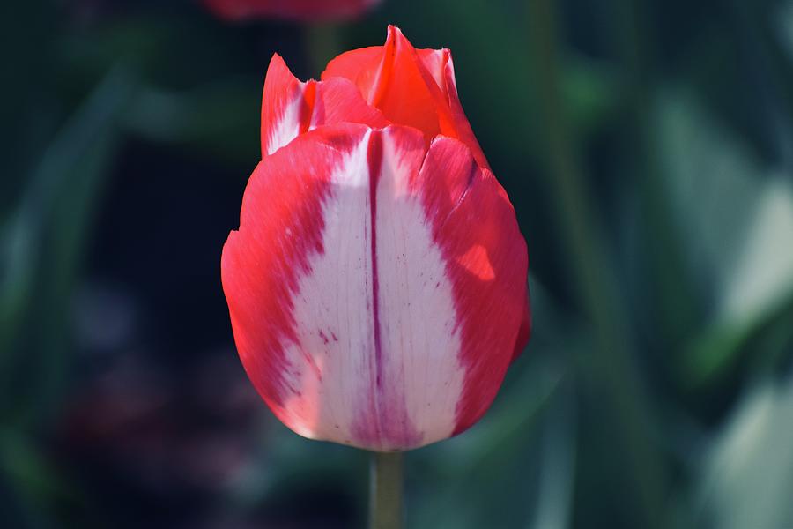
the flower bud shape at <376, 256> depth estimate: 250 mm.
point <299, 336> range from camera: 255 mm.
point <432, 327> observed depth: 255 mm.
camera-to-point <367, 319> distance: 253 mm.
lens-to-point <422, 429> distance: 261 mm.
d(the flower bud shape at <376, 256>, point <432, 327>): 15 mm.
